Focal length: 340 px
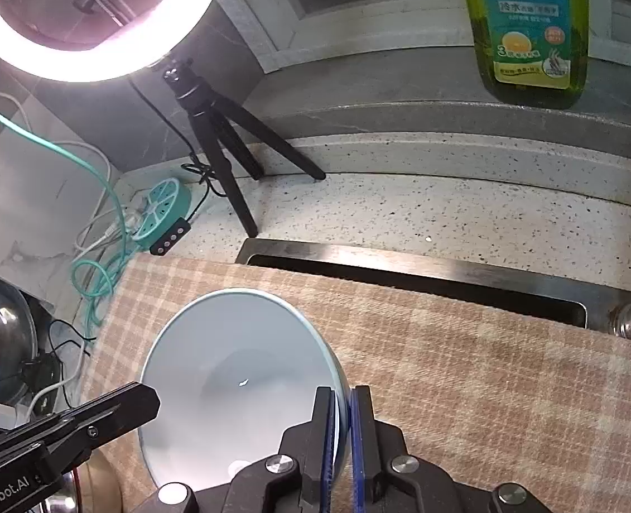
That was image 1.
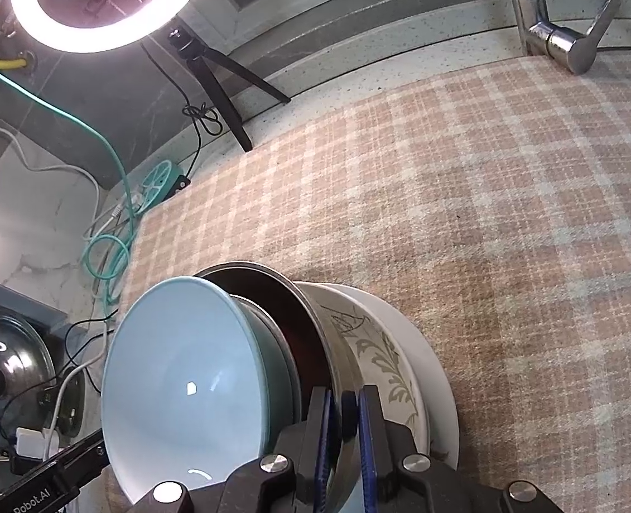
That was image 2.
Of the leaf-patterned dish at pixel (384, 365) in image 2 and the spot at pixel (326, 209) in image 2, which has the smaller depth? The leaf-patterned dish at pixel (384, 365) in image 2.
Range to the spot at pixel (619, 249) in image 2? 15.8 cm.
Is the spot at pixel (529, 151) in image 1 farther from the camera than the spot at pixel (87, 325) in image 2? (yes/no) No.
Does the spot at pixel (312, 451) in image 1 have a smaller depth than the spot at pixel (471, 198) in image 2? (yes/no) Yes.
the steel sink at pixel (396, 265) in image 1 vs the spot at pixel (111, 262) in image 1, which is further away The spot at pixel (111, 262) in image 1.
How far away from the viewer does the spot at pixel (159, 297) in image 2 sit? 14.8 cm.
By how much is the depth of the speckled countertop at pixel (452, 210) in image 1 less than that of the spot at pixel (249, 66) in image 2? 15.7 cm.
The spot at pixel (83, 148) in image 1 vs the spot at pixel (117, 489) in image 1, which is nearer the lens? The spot at pixel (117, 489) in image 1.
